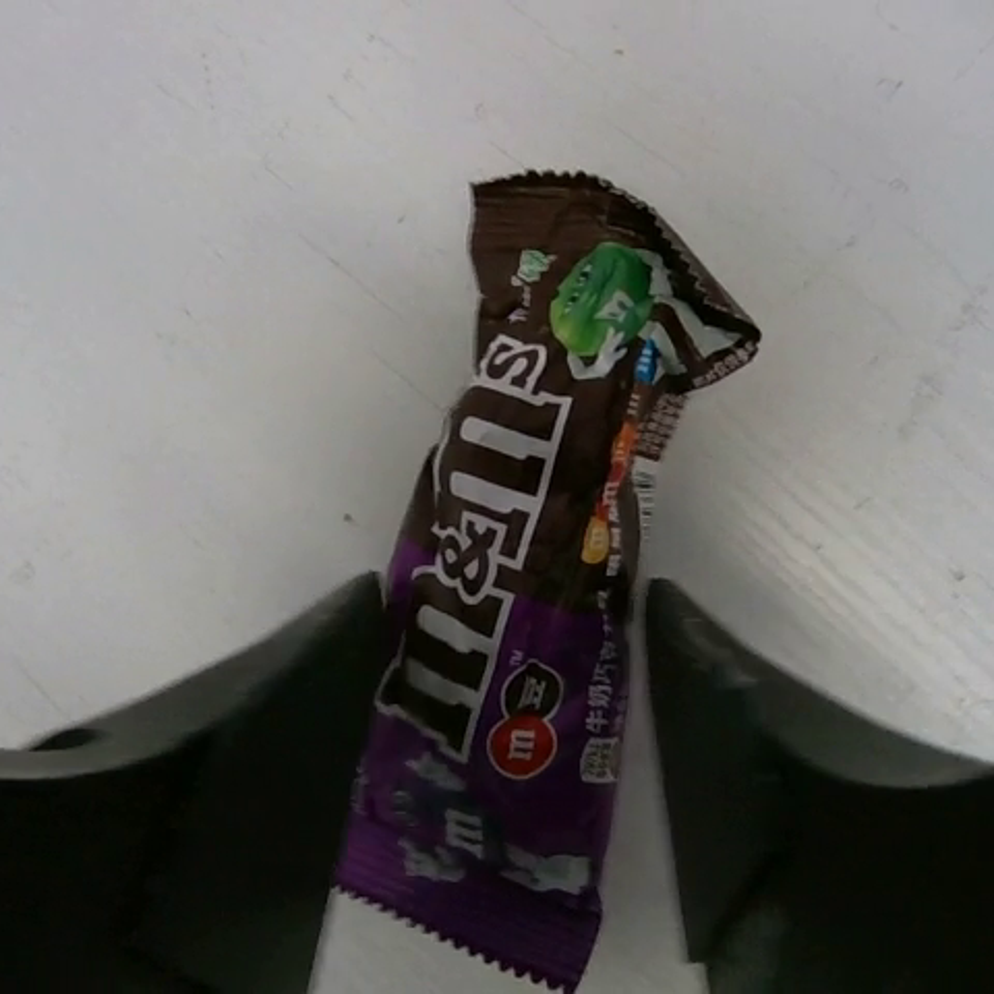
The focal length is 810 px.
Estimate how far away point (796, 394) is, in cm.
14.9
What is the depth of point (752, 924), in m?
0.078
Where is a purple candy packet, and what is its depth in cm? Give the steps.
Pixel: (485, 796)
Edge pixels: (463, 947), (631, 200)
Size in the image = √((631 − 463)² + (947 − 200)²) = 766 px
Physical size ≈ 12.8 cm
Depth = focal length × physical size / size in the image = 810 × 12.8 / 766 = 13.5 cm
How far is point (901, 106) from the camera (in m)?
0.149
